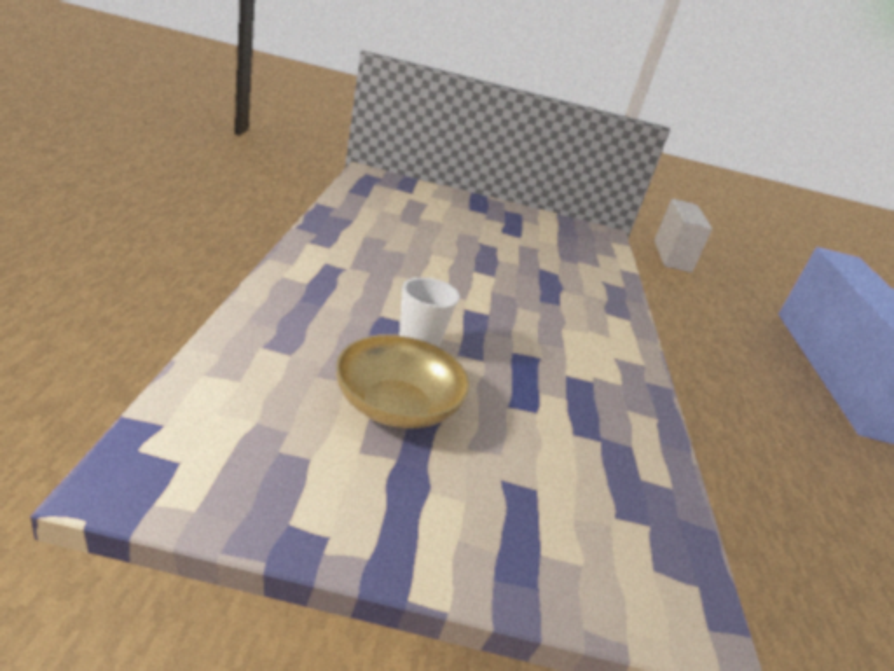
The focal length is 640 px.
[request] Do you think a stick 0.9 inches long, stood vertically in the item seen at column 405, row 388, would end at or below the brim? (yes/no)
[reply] yes
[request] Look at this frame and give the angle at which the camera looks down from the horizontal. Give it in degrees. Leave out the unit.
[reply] 31
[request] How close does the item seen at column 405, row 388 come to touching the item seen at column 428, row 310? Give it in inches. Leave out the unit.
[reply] 0.6
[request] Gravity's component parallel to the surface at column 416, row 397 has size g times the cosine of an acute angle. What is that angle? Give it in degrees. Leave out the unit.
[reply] 89
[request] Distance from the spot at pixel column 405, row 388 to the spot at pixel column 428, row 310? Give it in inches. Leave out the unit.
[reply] 3.6
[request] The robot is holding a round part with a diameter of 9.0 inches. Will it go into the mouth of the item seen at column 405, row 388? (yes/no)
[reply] no
